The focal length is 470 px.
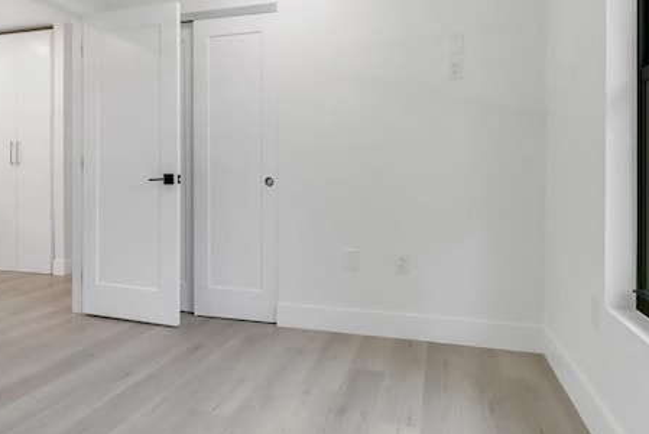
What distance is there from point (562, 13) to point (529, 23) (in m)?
0.41

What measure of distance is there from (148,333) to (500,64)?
2.59 meters

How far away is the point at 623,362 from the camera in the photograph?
60.6 inches

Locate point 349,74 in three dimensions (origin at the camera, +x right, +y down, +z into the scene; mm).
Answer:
(141, -869, 2886)

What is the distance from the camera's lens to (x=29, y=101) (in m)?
4.51

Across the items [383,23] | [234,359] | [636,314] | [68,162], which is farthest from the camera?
[68,162]

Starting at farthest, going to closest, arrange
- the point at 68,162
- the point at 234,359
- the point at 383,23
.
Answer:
the point at 68,162, the point at 383,23, the point at 234,359

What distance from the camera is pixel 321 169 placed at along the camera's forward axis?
9.66 ft

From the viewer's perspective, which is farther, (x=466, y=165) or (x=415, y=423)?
(x=466, y=165)

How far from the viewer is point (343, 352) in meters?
2.59

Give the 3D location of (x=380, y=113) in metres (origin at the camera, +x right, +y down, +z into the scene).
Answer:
(0.33, -0.62, 2.86)

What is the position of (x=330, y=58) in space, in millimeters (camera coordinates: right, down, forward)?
(27, -977, 2908)

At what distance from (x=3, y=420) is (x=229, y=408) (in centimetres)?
86

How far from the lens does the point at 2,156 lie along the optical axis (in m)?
4.61

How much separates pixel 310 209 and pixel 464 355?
3.98 ft

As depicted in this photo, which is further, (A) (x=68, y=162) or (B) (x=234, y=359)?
(A) (x=68, y=162)

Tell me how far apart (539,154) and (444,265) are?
80 cm

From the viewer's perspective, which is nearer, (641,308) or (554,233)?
(641,308)

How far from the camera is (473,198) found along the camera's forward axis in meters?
2.77

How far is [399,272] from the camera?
2.87m

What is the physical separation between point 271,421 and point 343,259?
4.28ft

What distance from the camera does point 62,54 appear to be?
14.4ft

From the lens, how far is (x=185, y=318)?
312 cm
